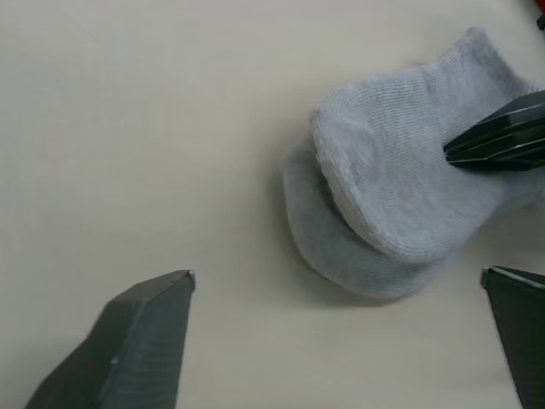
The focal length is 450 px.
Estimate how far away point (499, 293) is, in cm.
9.5
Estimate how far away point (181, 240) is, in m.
0.127
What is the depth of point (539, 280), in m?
0.083
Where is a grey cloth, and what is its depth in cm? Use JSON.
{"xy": [382, 214], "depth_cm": 15.3}
